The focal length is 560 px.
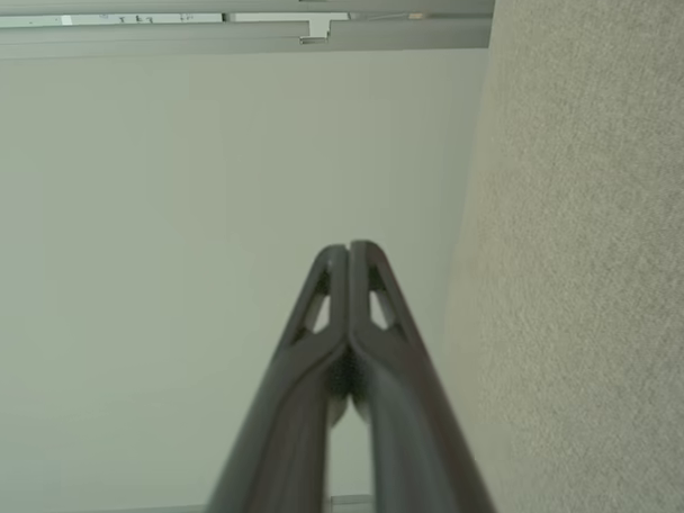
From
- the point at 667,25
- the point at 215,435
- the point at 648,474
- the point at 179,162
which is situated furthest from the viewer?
the point at 215,435

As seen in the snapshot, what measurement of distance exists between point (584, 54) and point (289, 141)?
0.517m

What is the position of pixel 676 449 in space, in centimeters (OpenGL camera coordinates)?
(11.9, -6.8, -20.1)

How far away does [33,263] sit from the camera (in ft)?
2.512

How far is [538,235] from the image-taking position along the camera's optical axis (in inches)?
11.92

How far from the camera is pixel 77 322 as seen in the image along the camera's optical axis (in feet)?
2.732

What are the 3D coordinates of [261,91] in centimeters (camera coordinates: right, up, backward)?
(-9.9, 20.8, -68.4)

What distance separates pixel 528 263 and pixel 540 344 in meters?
0.045

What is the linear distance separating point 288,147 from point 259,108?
66mm

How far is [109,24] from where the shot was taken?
611 mm

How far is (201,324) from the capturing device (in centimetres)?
87.1

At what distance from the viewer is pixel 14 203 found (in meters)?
0.711

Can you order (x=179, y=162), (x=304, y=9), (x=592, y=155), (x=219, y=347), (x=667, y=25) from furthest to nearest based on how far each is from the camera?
(x=219, y=347) > (x=179, y=162) > (x=304, y=9) > (x=592, y=155) > (x=667, y=25)

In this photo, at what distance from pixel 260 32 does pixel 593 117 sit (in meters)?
0.497

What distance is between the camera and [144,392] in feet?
3.063

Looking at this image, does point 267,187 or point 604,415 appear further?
point 267,187

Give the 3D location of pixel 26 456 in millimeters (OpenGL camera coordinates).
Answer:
(-566, -360, -1005)

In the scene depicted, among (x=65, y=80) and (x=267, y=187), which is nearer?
(x=65, y=80)

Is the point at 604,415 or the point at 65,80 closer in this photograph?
the point at 604,415

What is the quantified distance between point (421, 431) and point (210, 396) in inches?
37.45

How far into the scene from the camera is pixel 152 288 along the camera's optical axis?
819mm

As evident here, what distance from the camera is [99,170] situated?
0.703m

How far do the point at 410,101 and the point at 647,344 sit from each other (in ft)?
1.816
